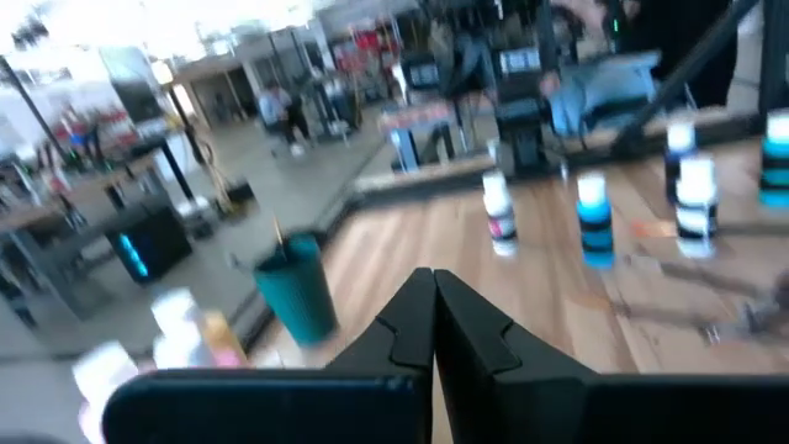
Query: If the robot picked up the bin near 280,290, which horizontal direction would it need to carry it to reach the white cap near 589,180?
Result: right
Query: The bin near 280,290 is the goal: which vertical direction on screen gets the white cap near 589,180 there?
Result: down
Query: Is the bin near 280,290 thinner than 38 mm across? True or false?
Result: false
